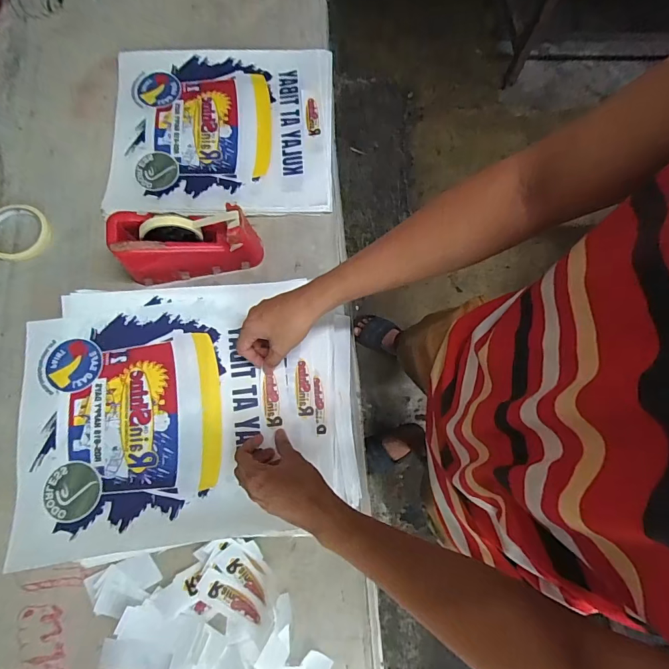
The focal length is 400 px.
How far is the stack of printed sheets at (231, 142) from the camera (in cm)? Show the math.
Edges: (112, 136), (332, 135)
True span ~ 38.4 cm
Apparent span = sqrt((332 - 112)**2 + (136 - 135)**2) = 220 px
Distance from the camera = focal length * true span / apparent span = 400 * 38.4 / 220 = 69.8 cm
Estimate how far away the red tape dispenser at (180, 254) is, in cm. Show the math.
Edges: (108, 249), (260, 238)
True span ~ 22.7 cm
Apparent span = sqrt((260 - 108)**2 + (249 - 238)**2) = 152 px
Distance from the camera = focal length * true span / apparent span = 400 * 22.7 / 152 = 59.7 cm
